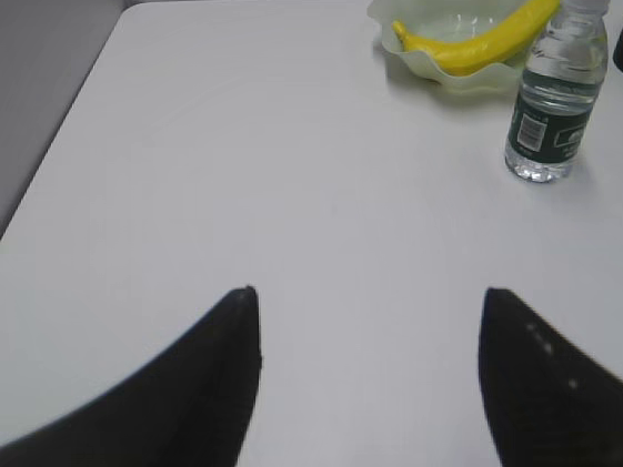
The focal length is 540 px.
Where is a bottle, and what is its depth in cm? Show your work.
Pixel: (566, 64)
Opposite edges: (526, 64), (599, 88)
Apparent span = sqrt((599 - 526)**2 + (88 - 64)**2) = 77 px
Real span ~ 5.5 cm
Depth = focal length * real span / apparent span = 540 * 5.5 / 77 = 38.6 cm
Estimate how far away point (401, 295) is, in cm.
40.1
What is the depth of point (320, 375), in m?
0.361
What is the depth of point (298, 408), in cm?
34.7
